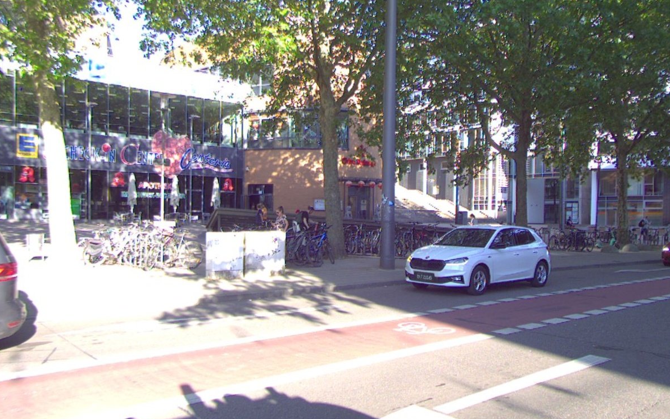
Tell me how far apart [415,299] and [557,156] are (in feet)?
111

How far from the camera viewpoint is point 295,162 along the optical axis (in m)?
45.5

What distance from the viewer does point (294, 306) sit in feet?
31.9

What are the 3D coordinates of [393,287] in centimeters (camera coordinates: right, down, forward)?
(130, 168, 1244)

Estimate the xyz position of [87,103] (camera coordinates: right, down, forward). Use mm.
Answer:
(-16931, -6956, 37851)

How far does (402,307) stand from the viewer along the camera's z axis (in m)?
9.78

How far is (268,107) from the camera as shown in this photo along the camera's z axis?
27336 mm

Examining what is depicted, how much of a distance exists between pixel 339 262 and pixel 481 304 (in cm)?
678

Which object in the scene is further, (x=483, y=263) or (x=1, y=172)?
(x=1, y=172)

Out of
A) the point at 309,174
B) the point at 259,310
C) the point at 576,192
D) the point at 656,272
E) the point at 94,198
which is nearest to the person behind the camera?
the point at 259,310

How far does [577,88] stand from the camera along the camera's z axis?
960 inches

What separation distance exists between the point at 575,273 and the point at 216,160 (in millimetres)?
33917

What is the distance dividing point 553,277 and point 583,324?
23.3 ft

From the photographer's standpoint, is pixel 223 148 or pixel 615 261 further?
pixel 223 148

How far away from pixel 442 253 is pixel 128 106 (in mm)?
43964

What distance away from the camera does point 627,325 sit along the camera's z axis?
26.6 ft

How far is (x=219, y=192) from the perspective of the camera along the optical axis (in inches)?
1787

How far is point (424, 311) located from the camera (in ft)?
30.4

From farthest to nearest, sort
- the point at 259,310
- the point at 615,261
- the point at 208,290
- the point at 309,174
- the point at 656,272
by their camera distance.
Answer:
the point at 309,174 > the point at 615,261 > the point at 656,272 > the point at 208,290 > the point at 259,310

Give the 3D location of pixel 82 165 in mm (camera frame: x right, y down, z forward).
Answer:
(-17707, -3003, 38716)

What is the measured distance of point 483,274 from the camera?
11.8 metres

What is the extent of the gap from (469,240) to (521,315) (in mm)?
4800
